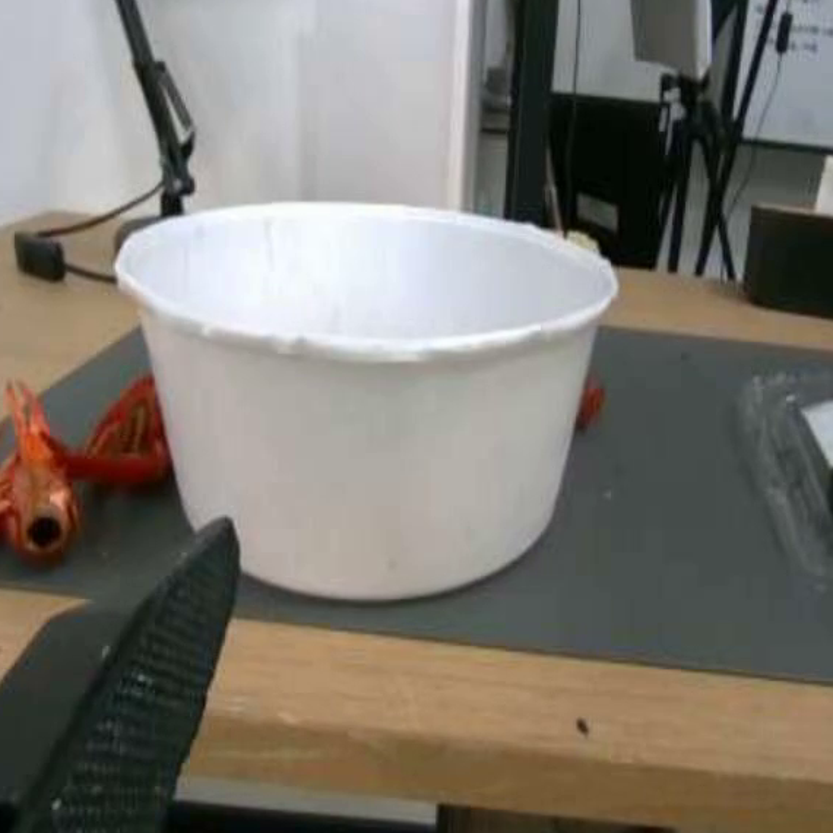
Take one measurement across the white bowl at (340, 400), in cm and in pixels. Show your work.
True size ≈ 17.0 cm
Edge pixels: (159, 394), (577, 409)
Size in the image = √((577 − 159)² + (409 − 394)²) = 418 px
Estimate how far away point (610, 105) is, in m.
2.55
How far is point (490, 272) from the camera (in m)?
0.42
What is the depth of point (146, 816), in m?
0.09
